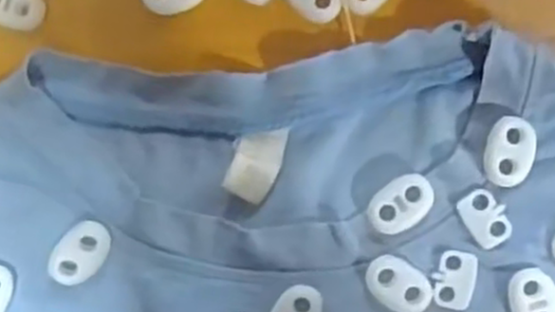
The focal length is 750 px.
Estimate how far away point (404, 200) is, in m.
0.238
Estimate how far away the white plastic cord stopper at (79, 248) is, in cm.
24.0
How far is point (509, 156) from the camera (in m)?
0.237
